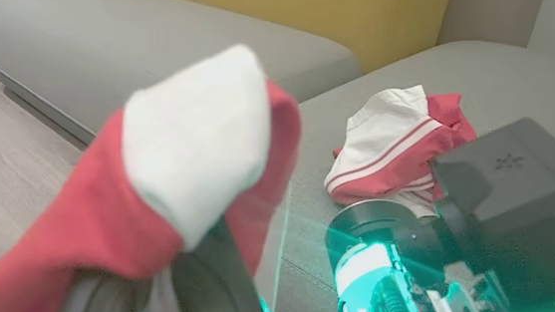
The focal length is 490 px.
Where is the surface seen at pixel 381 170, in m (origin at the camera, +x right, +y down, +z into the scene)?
(0.106, 0.014, 0.554)

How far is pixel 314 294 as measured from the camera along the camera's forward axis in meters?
0.509

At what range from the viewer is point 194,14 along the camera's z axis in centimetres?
133.2

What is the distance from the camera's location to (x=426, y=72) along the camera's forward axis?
1.077 metres

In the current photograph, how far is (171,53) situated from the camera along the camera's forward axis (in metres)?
1.043

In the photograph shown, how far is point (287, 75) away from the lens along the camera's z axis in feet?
3.424

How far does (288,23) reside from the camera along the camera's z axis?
4.649 feet

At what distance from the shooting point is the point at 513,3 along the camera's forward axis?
134.3cm

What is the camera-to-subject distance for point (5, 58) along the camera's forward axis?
4.702 ft

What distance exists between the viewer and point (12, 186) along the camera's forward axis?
3.652 ft
